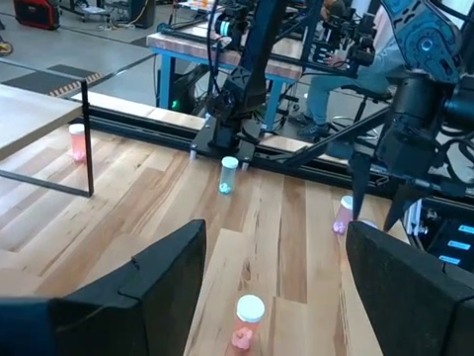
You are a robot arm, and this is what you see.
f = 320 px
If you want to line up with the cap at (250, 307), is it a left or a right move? left
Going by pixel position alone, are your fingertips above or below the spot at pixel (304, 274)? above
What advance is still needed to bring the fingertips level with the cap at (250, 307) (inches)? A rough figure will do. 6
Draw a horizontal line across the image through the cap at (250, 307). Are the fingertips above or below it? above
